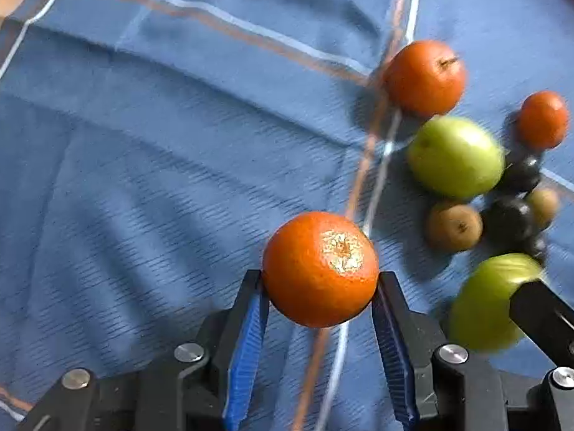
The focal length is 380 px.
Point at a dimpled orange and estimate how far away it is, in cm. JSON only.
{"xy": [321, 267], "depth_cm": 10.6}
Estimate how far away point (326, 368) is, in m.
0.151
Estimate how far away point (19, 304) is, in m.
0.122
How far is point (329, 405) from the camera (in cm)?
14.7
